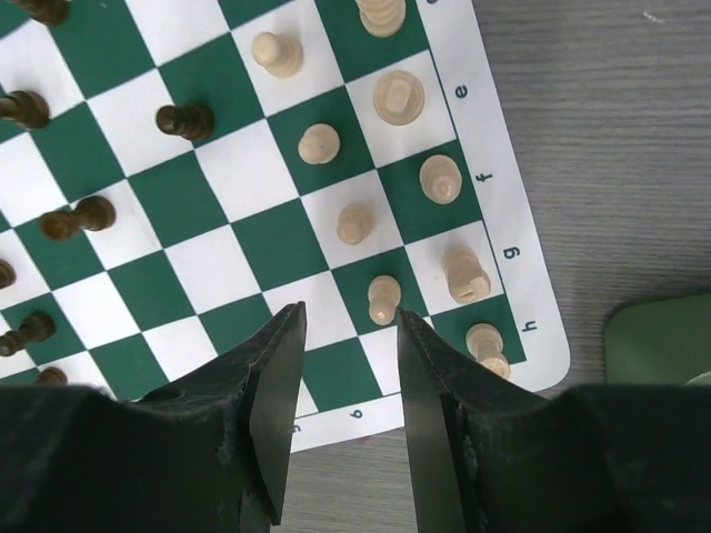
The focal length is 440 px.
**On a round trip from its current spot to the dark pawn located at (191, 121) and back, does the gripper's outbound leg head left in the camera view? Format: JSON**
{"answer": "yes"}

**From the camera's view, is it false that the dark pawn is to the left of the gripper? Format: JSON**
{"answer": "no"}

